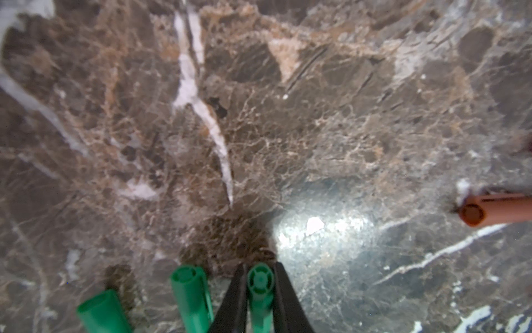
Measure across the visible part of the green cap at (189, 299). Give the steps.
Real span ≈ 1.5 cm
Edge pixels: (177, 302), (209, 296)
Span in pixels = sqrt((209 - 177)^2 + (302 - 296)^2) = 33 px
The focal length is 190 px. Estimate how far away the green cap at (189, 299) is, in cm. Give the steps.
Distance = focal length * real span / span in pixels = 190 * 1.5 / 33 = 8.6 cm
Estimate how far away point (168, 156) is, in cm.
7.8
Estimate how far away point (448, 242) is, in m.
0.109
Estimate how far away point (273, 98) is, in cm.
7.7
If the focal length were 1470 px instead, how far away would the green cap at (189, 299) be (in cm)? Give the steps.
Distance = focal length * real span / span in pixels = 1470 * 1.5 / 33 = 66.8 cm
